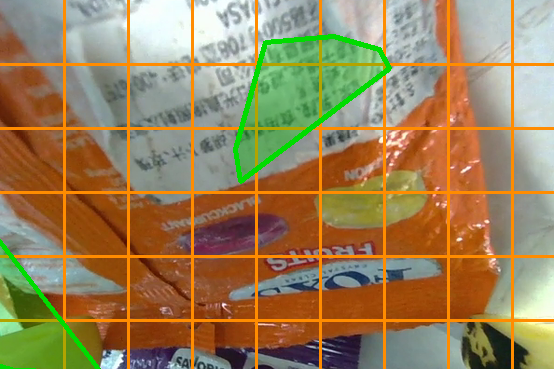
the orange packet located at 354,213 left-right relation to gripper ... right
